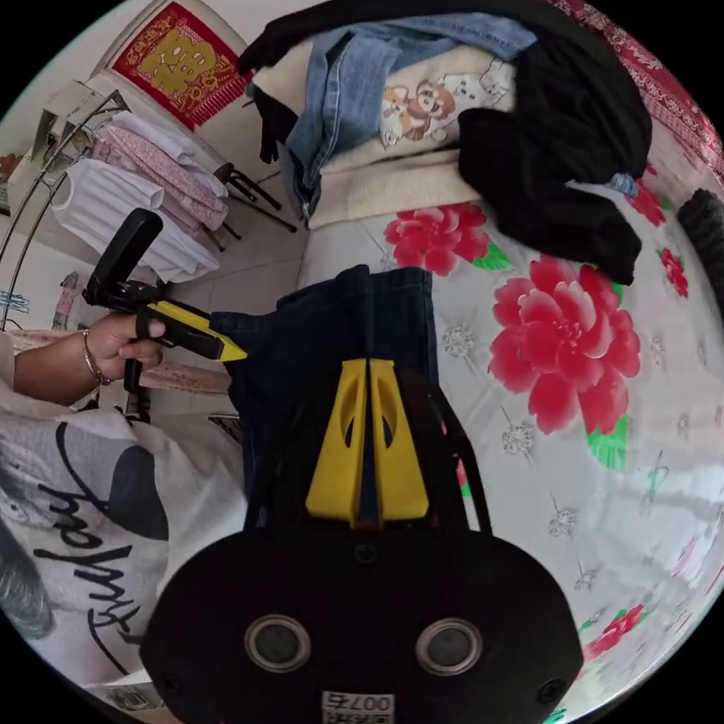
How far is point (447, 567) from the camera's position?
39mm

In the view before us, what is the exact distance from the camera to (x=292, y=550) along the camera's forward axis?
0.044 m

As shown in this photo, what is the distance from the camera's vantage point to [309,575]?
0.128 ft

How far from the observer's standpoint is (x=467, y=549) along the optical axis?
0.139 ft

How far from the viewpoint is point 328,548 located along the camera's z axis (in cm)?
4.4

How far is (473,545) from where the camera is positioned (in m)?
0.043

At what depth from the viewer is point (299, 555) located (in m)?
0.043
